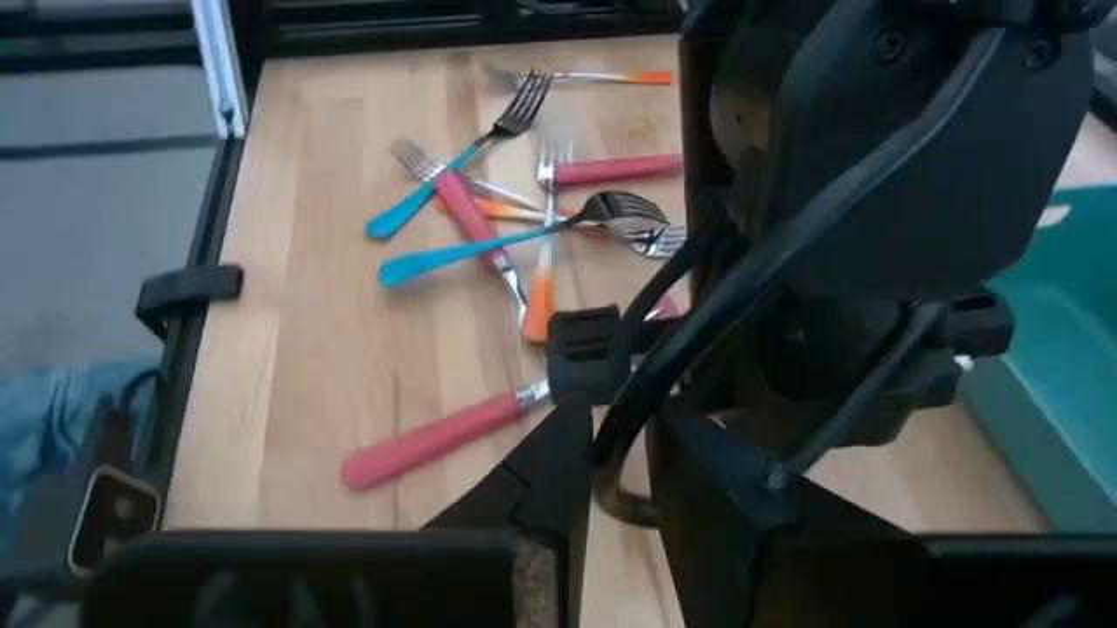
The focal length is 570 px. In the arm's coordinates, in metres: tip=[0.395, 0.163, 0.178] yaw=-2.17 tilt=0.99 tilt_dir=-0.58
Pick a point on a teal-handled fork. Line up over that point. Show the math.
Teal-handled fork: pixel (513, 122)
Spot straight below the gripper: (595, 590)
Error right in the image ≈ -0.055 m
Error up in the image ≈ 0.334 m
Image right, in the arm's axes = (cos(yaw), sin(yaw)) = (cos(-2.17), sin(-2.17)) = (-0.564, -0.826)
Image up, in the arm's axes = (-sin(yaw), cos(yaw)) = (0.826, -0.564)
Move = error right × image right + error up × image up = -0.055 × (-0.564, -0.826) + 0.334 × (0.826, -0.564) = (0.307, -0.143) m
Goal = tip + move = (0.395, 0.163) + (0.307, -0.143) = (0.702, 0.020) m
Length of the move = √(0.307² + (-0.143)²) = 0.339 m
Lined up before moving (within 0.02 m)? 0.339 ≥ 0.02, so no
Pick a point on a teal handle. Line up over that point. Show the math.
Teal handle: pixel (405, 267)
Spot straight below the gripper: (595, 590)
Error right in the image ≈ -0.111 m
Error up in the image ≈ 0.175 m
Image right, in the arm's axes = (cos(yaw), sin(yaw)) = (cos(-2.17), sin(-2.17)) = (-0.564, -0.826)
Image up, in the arm's axes = (-sin(yaw), cos(yaw)) = (0.826, -0.564)
Move = error right × image right + error up × image up = -0.111 × (-0.564, -0.826) + 0.175 × (0.826, -0.564) = (0.207, -0.007) m
Goal = tip + move = (0.395, 0.163) + (0.207, -0.007) = (0.602, 0.156) m
Length of the move = √(0.207² + (-0.007)²) = 0.207 m
Lined up before moving (within 0.02 m)? 0.207 ≥ 0.02, so no
